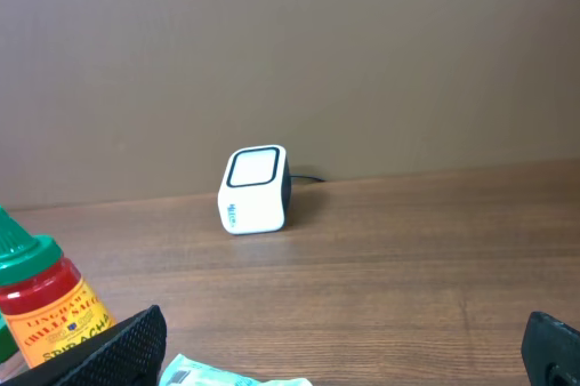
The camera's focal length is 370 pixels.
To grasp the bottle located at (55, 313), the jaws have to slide left.
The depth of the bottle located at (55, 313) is twenty-three centimetres.
